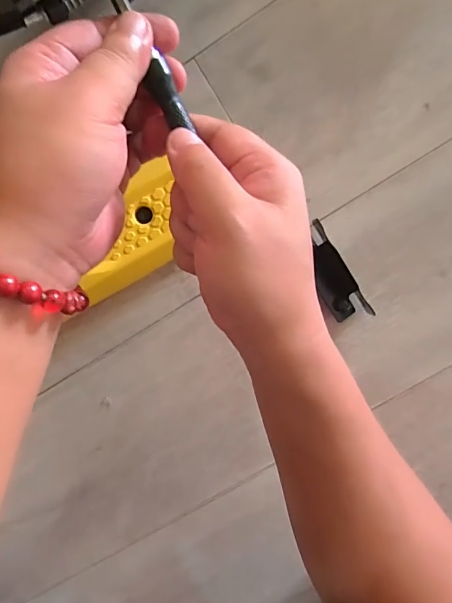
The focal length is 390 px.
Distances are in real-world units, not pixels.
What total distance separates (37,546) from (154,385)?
0.245 metres

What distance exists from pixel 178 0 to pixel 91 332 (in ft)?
1.114

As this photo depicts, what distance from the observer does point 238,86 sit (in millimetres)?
384

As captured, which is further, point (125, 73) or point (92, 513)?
point (92, 513)

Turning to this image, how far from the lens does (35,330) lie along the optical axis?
173 millimetres

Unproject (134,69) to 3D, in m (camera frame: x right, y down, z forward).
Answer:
(-0.039, -0.100, 0.169)

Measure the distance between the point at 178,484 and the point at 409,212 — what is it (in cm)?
37.5

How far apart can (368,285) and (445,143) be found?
15.3 cm

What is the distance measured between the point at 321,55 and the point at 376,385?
33.6 centimetres

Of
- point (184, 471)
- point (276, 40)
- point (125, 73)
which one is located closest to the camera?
point (125, 73)

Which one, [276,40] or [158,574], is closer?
[276,40]

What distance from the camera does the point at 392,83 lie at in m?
0.377

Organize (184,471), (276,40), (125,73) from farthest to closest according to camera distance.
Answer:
1. (184,471)
2. (276,40)
3. (125,73)

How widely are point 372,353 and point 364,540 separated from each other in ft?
0.723

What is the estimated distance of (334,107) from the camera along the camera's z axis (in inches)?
15.21

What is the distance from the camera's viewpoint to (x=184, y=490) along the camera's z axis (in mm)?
435

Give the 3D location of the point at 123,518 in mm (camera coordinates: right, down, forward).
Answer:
(-118, 248, 450)

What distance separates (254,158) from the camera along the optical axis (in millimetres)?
189

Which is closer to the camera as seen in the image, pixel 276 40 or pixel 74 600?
pixel 276 40

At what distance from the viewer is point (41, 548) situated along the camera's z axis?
1.513 feet

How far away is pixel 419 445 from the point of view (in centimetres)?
42.5

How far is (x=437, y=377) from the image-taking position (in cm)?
41.4

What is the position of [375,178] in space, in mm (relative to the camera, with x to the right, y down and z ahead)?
(147, -121, 388)
